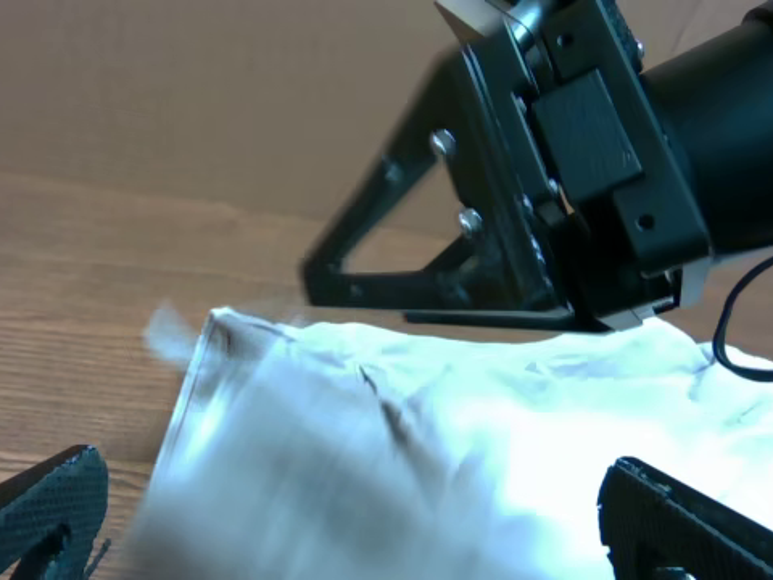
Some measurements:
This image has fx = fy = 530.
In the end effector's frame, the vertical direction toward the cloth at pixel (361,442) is down.
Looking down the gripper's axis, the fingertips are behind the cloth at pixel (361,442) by 18 cm.
